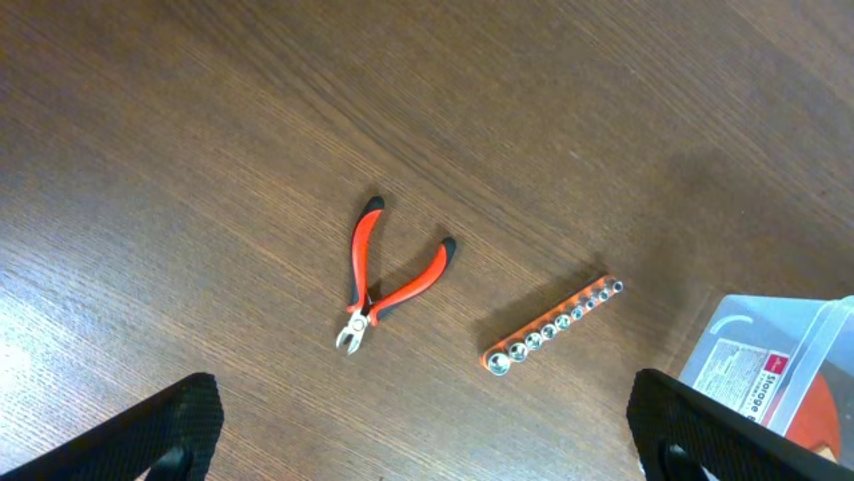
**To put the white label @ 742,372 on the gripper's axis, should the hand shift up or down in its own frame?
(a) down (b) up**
(a)

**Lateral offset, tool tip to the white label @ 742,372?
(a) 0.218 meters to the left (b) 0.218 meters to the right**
(b)

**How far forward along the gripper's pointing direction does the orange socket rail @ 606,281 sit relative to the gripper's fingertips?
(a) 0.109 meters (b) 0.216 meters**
(b)

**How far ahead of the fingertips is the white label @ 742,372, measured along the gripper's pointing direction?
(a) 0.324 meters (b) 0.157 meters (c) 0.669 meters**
(b)

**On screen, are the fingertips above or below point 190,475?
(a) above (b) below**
(a)

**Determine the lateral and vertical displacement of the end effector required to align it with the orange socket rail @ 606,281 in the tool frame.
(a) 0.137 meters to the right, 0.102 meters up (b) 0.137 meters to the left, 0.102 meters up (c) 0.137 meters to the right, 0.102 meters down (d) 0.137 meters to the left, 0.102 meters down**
(c)

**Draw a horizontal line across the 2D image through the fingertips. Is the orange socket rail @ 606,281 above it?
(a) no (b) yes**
(b)

